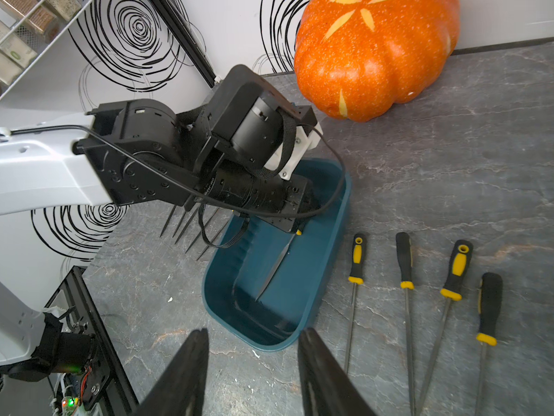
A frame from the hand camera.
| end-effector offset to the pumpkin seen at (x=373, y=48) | Right by 0.157 m, then up by 0.126 m, then forward by 0.300 m. |
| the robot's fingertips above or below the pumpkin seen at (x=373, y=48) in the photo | Below. |
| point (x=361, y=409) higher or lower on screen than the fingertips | Lower. |
